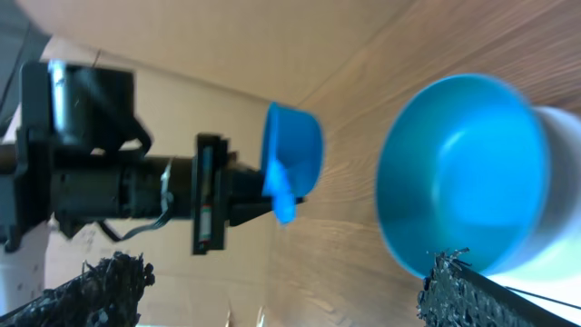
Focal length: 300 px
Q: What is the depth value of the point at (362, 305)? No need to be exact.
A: The point at (362, 305) has a depth from the camera of 46 centimetres.
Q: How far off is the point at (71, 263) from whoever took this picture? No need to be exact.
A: The point at (71, 263) has a depth from the camera of 73 centimetres.
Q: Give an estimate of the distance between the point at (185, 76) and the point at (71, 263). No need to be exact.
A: From the point at (185, 76) to the point at (71, 263) it is 56 centimetres.
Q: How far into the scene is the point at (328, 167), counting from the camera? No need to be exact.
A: Relative to the camera, the point at (328, 167) sits at a depth of 67 centimetres.
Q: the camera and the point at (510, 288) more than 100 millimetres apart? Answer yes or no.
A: Yes
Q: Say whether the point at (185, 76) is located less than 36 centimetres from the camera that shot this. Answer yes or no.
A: No
